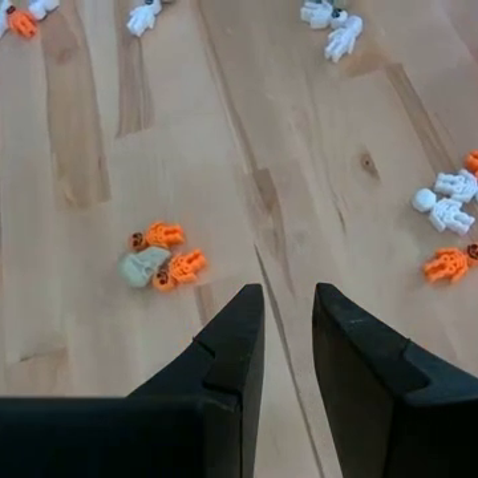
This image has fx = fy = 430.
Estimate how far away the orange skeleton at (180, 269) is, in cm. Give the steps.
Physical size ≈ 3.4 cm
Endpoints: (153, 280), (205, 260)
Apparent size = √((205 − 153)² + (280 − 260)²) = 56 px
Depth = focal length × physical size / apparent size = 430 × 3.4 / 56 = 26.1 cm
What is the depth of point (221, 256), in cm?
27.2
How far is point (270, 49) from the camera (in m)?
0.322
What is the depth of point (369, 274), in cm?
25.1
